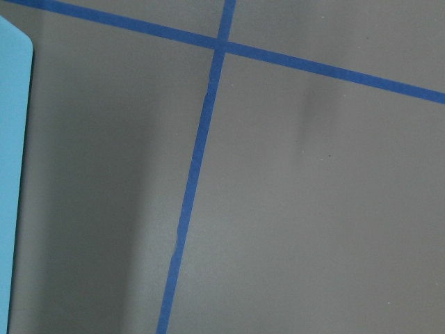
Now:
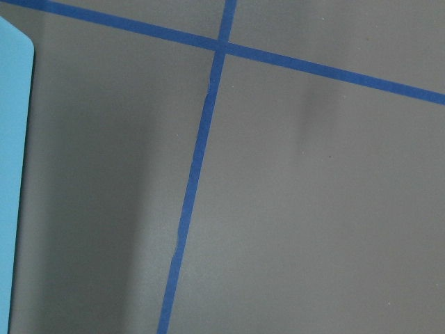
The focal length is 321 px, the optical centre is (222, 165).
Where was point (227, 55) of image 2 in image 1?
[226, 53]
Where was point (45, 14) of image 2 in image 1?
[44, 13]
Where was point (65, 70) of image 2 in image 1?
[64, 69]
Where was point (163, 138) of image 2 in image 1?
[163, 137]
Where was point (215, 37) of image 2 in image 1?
[215, 36]
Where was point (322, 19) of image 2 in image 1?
[322, 17]
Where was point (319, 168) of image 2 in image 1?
[319, 167]
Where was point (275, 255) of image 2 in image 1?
[275, 254]
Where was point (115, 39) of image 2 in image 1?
[115, 37]
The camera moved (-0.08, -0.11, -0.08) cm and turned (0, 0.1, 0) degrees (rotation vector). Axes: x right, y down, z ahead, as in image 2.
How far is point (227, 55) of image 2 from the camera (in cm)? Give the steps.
In image 1: (226, 53)
Lens distortion: small
Without the rotation = (226, 53) rotated by (0, -0.1, 0) degrees = (225, 53)
Shift in x = 225 - 227 = -2 px, too small to triangulate
Depth ~ 30.2 cm
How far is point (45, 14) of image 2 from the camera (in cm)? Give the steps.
In image 1: (44, 13)
Lens distortion: small
Without the rotation = (44, 13) rotated by (0, -0.1, 0) degrees = (43, 13)
Shift in x = 43 - 45 = -2 px, too small to triangulate
Depth ~ 28.6 cm
